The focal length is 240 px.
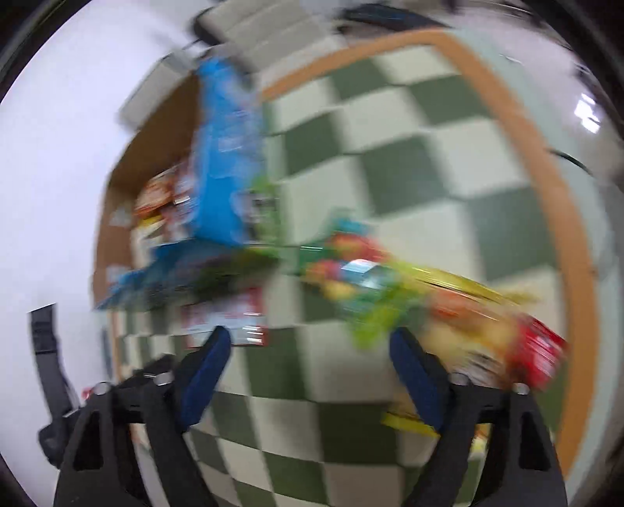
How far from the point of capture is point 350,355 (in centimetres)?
18.1

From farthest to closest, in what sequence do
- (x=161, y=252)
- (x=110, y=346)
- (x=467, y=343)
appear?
(x=110, y=346) > (x=161, y=252) > (x=467, y=343)

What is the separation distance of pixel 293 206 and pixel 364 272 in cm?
10.3

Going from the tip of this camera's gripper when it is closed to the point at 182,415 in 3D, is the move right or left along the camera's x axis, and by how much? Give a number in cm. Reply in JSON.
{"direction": "left", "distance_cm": 4.3}

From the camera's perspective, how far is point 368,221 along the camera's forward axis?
0.19 metres

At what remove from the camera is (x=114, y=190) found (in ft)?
1.06

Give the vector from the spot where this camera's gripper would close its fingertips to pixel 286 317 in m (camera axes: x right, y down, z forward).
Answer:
(-0.023, 0.012, 0.084)

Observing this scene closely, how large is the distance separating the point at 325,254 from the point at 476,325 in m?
0.12

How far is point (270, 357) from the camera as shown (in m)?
0.22

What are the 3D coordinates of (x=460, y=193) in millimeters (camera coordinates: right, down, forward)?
(116, -55, 155)

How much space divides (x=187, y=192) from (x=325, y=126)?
0.18 m

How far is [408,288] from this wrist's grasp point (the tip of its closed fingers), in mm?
73

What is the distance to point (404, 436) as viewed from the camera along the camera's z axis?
0.483 feet

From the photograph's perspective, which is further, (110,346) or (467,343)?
(110,346)

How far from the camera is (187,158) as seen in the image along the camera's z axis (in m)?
0.33

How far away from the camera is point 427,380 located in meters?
0.07

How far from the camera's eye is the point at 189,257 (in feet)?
0.54

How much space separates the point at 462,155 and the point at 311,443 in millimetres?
290

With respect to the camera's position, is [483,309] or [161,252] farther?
[161,252]

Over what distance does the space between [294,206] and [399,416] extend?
0.21m

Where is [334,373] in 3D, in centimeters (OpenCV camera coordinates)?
(2.0, 9.0, 18.5)

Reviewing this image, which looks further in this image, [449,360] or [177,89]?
[177,89]

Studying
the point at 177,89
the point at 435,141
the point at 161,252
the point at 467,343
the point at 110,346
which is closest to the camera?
the point at 467,343

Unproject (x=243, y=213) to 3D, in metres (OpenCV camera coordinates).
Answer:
(-0.051, -0.038, 0.175)

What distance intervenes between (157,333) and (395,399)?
1.171 ft

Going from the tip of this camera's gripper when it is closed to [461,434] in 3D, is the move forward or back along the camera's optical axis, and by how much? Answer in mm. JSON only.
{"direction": "back", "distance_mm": 85}

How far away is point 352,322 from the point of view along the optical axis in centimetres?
16.7
